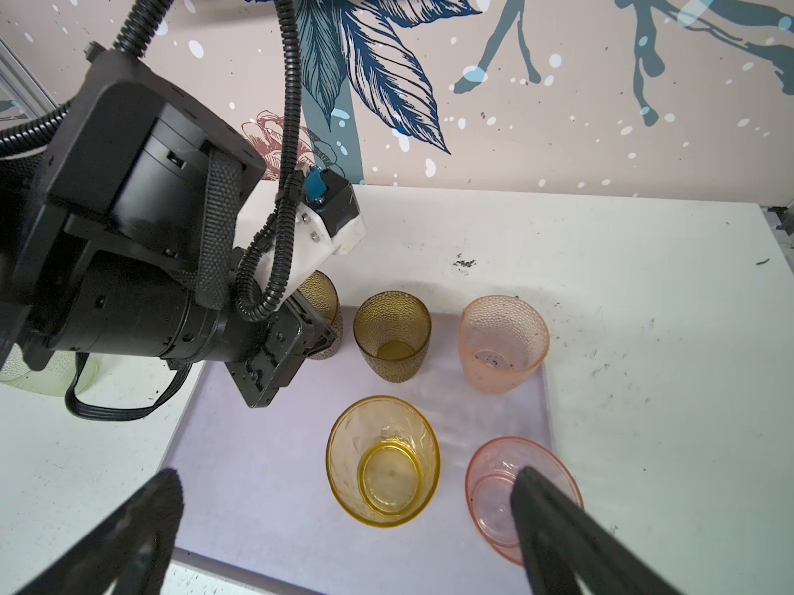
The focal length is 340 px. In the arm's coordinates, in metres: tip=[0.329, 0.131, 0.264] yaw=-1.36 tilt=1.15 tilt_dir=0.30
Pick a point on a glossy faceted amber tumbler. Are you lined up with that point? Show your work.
Glossy faceted amber tumbler: pixel (394, 321)
Spot straight below the gripper: (399, 544)
Offset right in the image ≈ 0.016 m
Offset up in the image ≈ 0.185 m
Image right, in the arm's axes = (cos(yaw), sin(yaw)) = (cos(-1.36), sin(-1.36)) = (0.209, -0.978)
Image up, in the arm's axes = (-sin(yaw), cos(yaw)) = (0.978, 0.209)
Move = offset right * image right + offset up * image up = 0.016 * (0.209, -0.978) + 0.185 * (0.978, 0.209) = (0.184, 0.023) m
Goal = tip + move = (0.329, 0.131) + (0.184, 0.023) = (0.513, 0.154) m
Distance to move = sqrt(0.184^2 + 0.023^2) = 0.185 m
Lined up (within 0.02 m)? 0.185 >= 0.02, so no
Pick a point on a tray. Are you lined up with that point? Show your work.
Tray: pixel (268, 531)
Spot straight below the gripper: (399, 544)
Offset right in the image ≈ -0.120 m
Offset up in the image ≈ 0.011 m
Image right, in the arm's axes = (cos(yaw), sin(yaw)) = (cos(-1.36), sin(-1.36)) = (0.209, -0.978)
Image up, in the arm's axes = (-sin(yaw), cos(yaw)) = (0.978, 0.209)
Move = offset right * image right + offset up * image up = -0.120 * (0.209, -0.978) + 0.011 * (0.978, 0.209) = (-0.014, 0.120) m
Goal = tip + move = (0.329, 0.131) + (-0.014, 0.120) = (0.315, 0.251) m
Distance to move = sqrt((-0.014)^2 + 0.120^2) = 0.121 m
Lined up (within 0.02 m)? 0.121 >= 0.02, so no
